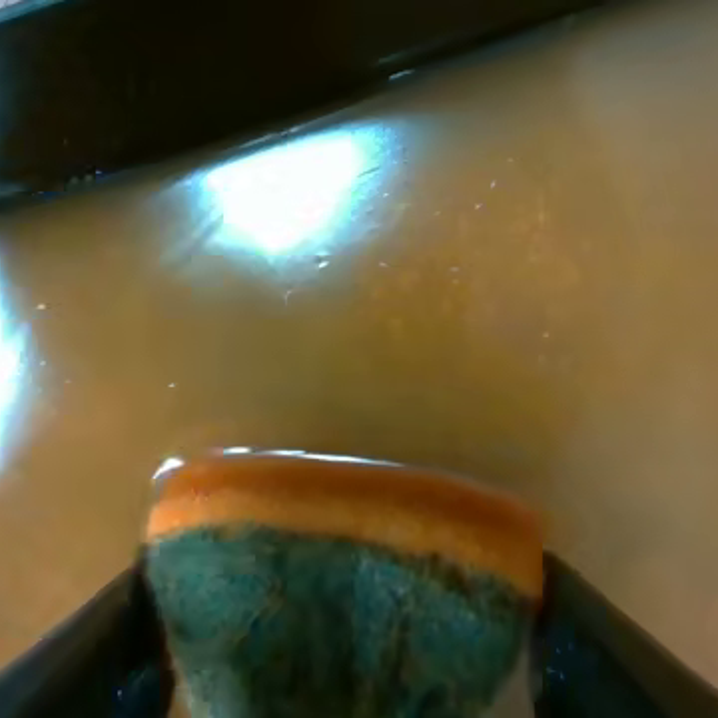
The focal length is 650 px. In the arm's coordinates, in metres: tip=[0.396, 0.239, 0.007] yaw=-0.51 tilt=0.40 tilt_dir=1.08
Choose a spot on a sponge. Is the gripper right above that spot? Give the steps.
Sponge: pixel (342, 527)
Spot straight below the gripper: (345, 589)
Error right in the image: about -0.001 m
Error up in the image: about 0.014 m
Image right, in the arm's axes = (cos(yaw), sin(yaw)) = (cos(-0.51), sin(-0.51)) = (0.873, -0.488)
Image up, in the arm's axes = (-sin(yaw), cos(yaw)) = (0.488, 0.873)
Move = error right * image right + error up * image up = -0.001 * (0.873, -0.488) + 0.014 * (0.488, 0.873) = (0.006, 0.013) m
Goal = tip + move = (0.396, 0.239) + (0.006, 0.013) = (0.402, 0.252) m
Length of the move = sqrt(0.006^2 + 0.013^2) = 0.014 m
Lined up (within 0.02 m)? 0.014 < 0.02, so yes
